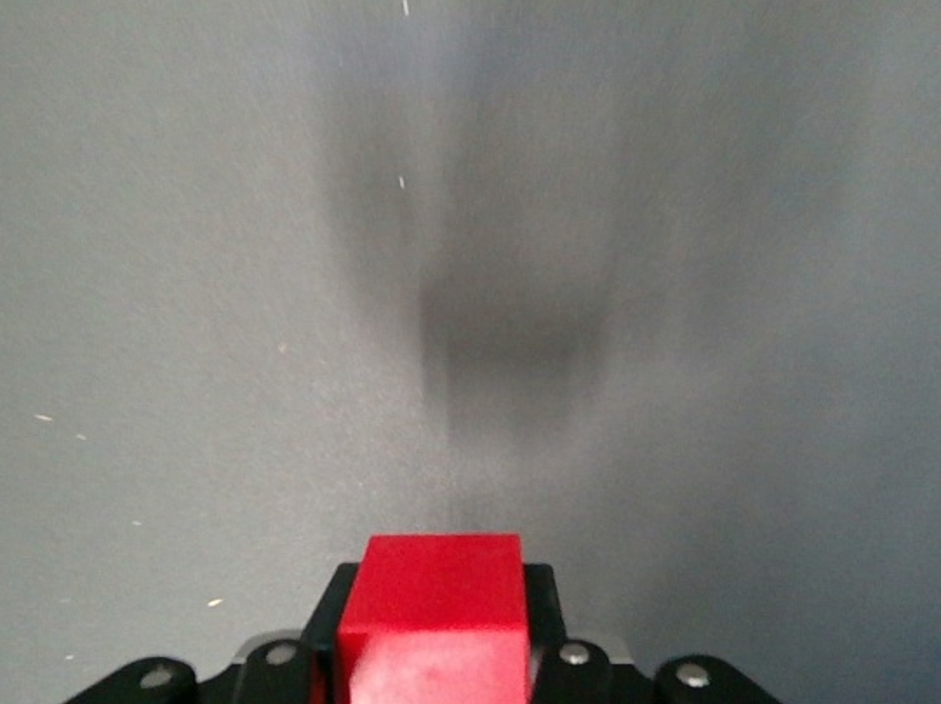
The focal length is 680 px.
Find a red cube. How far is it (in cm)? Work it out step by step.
Position in the image: (432, 671)
Opposite edges: (338, 657), (529, 657)
Apparent size = 529 − 338 = 191 px
True size ≈ 3.3 cm
Distance = focal length × true size / apparent size = 680 × 3.3 / 191 = 11.7 cm
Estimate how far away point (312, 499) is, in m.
0.219
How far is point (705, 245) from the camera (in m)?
0.188
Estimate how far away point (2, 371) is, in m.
0.201
